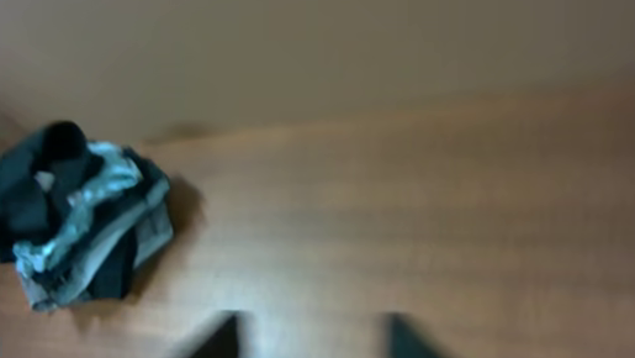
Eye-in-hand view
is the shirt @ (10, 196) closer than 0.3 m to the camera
Nope.
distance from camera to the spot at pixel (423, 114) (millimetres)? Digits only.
595
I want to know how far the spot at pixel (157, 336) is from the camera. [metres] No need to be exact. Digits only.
0.54
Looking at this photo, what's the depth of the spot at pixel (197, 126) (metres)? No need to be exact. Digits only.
0.76
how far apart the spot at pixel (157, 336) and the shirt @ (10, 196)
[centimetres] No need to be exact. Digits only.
28
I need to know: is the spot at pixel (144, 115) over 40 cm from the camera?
Yep.
